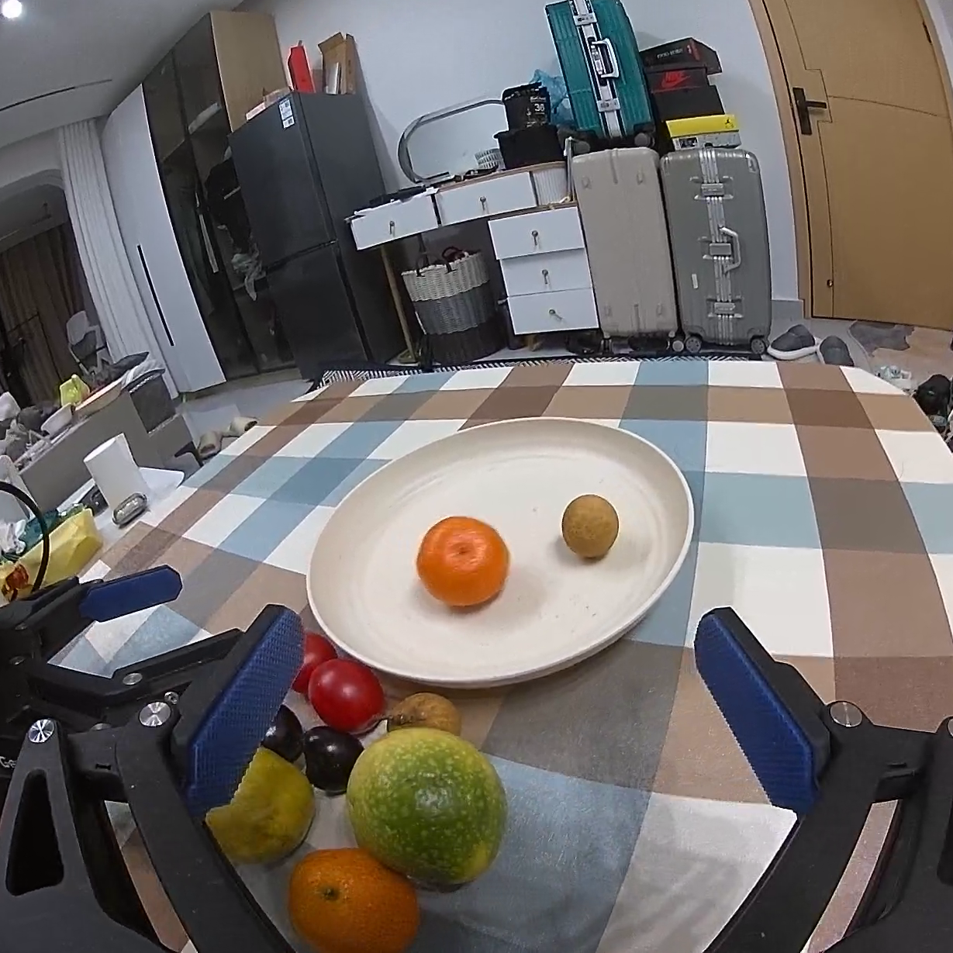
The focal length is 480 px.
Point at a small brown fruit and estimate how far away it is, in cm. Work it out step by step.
Pixel: (591, 527)
Opposite edges: (590, 495), (590, 561)
Span in pixels = 561 − 495 = 66 px
Physical span ≈ 3.1 cm
Distance from the camera = focal length × physical span / span in pixels = 480 × 3.1 / 66 = 22.5 cm
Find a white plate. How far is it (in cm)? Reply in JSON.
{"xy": [354, 566], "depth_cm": 25.5}
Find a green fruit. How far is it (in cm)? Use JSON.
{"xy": [428, 806], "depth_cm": 10.2}
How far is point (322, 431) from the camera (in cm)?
46.3
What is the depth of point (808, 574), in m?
0.187
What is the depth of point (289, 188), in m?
1.710
